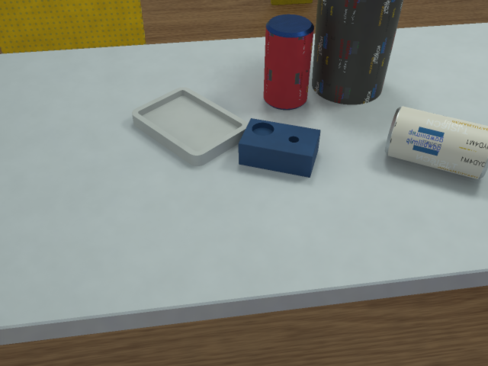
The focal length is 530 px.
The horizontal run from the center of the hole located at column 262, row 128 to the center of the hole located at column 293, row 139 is 45 mm.
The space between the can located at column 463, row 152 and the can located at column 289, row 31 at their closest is 139 mm.
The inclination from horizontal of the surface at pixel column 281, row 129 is 0°.
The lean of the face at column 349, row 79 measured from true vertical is 2°.
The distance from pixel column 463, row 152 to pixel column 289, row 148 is 208 mm.
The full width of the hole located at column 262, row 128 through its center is 29 mm.
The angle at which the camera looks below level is 42°.
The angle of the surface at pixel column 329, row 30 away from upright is 1°.
